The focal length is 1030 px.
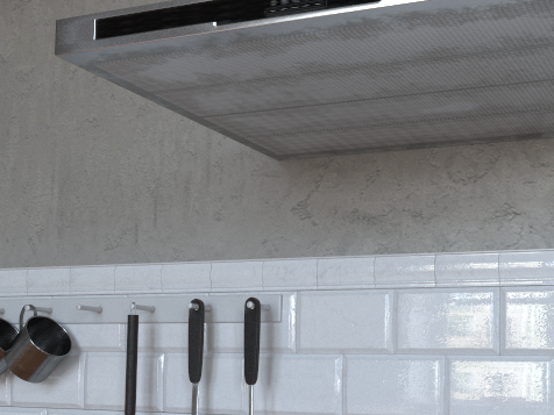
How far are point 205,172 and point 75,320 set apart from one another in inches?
16.2

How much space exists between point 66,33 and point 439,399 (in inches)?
35.1

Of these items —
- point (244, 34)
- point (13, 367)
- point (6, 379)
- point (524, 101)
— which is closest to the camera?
point (244, 34)

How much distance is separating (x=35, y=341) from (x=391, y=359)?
2.54 feet

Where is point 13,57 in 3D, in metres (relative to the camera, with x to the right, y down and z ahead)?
(-0.60, -0.34, 2.37)

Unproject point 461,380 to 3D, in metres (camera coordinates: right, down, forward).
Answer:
(0.32, 0.30, 1.77)

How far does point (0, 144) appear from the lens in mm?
2352

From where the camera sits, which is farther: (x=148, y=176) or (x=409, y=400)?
(x=148, y=176)

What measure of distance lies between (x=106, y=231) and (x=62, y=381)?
33 cm

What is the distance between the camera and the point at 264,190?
2.05m

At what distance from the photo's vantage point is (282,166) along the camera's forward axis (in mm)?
2037

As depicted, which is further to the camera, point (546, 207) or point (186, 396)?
point (186, 396)

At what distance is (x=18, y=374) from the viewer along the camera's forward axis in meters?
2.06

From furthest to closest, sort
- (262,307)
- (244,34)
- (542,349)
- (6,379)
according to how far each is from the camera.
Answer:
(6,379), (262,307), (542,349), (244,34)

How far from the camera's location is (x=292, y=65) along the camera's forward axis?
143 cm

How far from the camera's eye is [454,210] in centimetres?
187

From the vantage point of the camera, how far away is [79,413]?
2101 mm

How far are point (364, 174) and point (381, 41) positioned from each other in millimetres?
657

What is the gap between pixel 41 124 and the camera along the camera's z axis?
7.58 feet

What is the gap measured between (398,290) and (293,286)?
206mm

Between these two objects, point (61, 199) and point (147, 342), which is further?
point (61, 199)

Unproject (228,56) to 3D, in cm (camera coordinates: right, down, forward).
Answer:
(-6, -20, 139)

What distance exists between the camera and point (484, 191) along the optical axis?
1.86m
